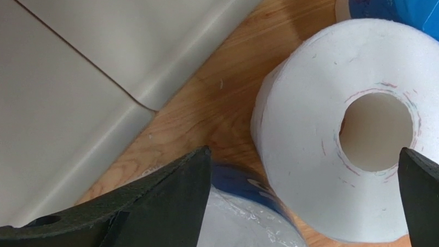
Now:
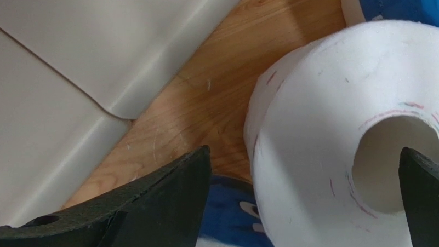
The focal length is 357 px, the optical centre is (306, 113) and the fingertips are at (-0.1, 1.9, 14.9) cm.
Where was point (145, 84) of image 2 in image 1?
[169, 80]
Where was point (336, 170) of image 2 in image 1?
[326, 134]
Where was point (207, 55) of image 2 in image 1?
[221, 59]
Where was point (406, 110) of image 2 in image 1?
[382, 88]
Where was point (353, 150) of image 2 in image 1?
[340, 119]
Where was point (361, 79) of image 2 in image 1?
[347, 62]
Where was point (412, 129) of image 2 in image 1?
[388, 105]
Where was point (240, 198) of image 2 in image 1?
[248, 177]
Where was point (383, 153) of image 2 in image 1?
[365, 124]
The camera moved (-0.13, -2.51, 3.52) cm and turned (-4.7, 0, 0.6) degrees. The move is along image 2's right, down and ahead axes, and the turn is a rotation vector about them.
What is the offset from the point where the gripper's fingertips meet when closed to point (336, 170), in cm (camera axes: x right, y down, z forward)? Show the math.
In image 1: (326, 134)
Lens distortion: small
Without the rotation = (326, 134) rotated by (4.7, 0, -0.6) degrees = (326, 104)
Shift in y = 104 - 170 = -66 px
Pixels from centre = 104 - 113 = -9 px
Depth = (focal length * move down - pixels from centre * move ahead) / shift = (357 * (-2.51) - (-9) * 3.52) / (-66) = (-896.07 - (-31.68)) / (-66) = -864.39 / (-66) = 13.1 cm
Right of the camera = (x - centre x) * depth / focal length = (336 - 306) * 13.1 / 357 = 1.1 cm
Down from the camera = (y - centre y) * depth / focal length = (170 - 113) * 13.1 / 357 = 2.1 cm
From the fingertips = (right, down, depth) - fingertips = (1.1, 2.1, 13.1) - (-0.1, 1.9, 14.9) = (1.2, 0.2, -1.8) cm
Between the fingers? maybe
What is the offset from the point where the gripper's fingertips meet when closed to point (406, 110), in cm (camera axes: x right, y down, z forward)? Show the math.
In image 1: (382, 88)
Lens distortion: small
Without the rotation = (382, 88) rotated by (4.7, 0, -0.6) degrees = (382, 58)
Shift in y = 58 - 110 = -52 px
Pixels from centre = 58 - 113 = -55 px
Depth = (focal length * move down - pixels from centre * move ahead) / shift = (357 * (-2.51) - (-55) * 3.52) / (-52) = (-896.07 - (-193.6)) / (-52) = -702.47 / (-52) = 13.5 cm
Right of the camera = (x - centre x) * depth / focal length = (406 - 306) * 13.5 / 357 = 3.8 cm
Down from the camera = (y - centre y) * depth / focal length = (110 - 113) * 13.5 / 357 = -0.1 cm
From the fingertips = (right, down, depth) - fingertips = (3.8, -0.1, 13.5) - (-0.1, 1.9, 14.9) = (3.9, -2.0, -1.4) cm
Between the fingers? no
